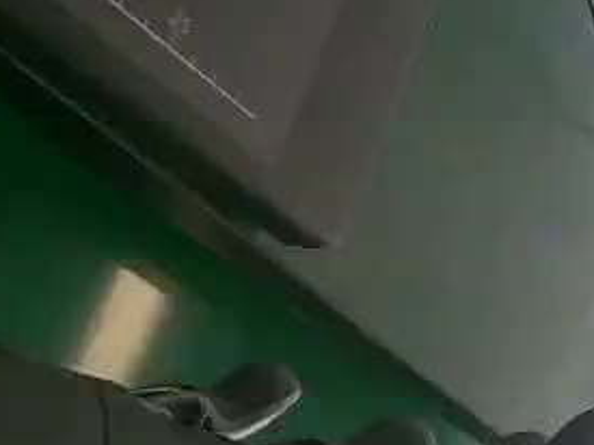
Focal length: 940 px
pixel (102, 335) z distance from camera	339 mm
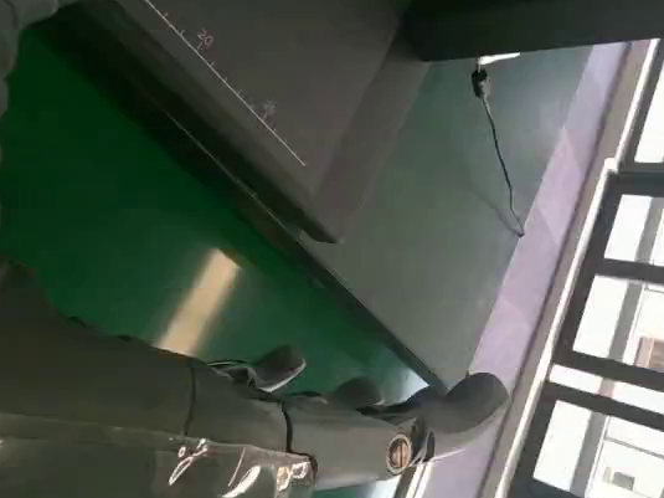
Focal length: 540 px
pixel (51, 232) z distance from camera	274 mm
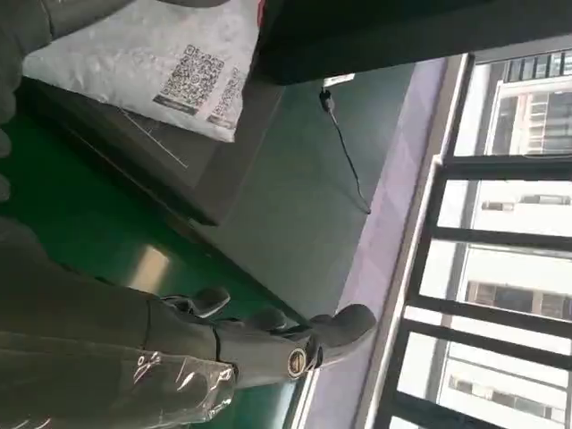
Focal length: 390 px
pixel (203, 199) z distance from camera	273 mm
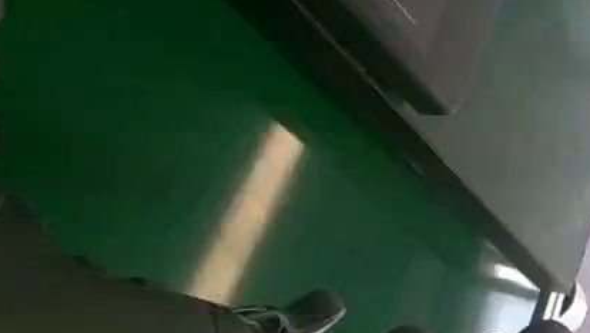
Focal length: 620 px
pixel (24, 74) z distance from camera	261 mm
